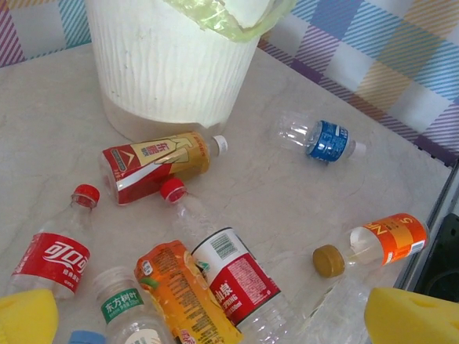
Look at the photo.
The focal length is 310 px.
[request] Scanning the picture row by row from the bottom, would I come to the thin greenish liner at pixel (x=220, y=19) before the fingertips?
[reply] No
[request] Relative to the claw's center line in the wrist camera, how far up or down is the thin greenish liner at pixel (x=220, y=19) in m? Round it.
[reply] Up: 0.09 m
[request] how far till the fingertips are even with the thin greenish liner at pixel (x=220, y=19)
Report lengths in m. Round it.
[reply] 0.29 m
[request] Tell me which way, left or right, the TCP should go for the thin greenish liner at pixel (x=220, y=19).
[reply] Right
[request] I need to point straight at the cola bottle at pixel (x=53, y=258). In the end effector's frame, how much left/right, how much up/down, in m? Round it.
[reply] Left: 0.15 m and down: 0.12 m
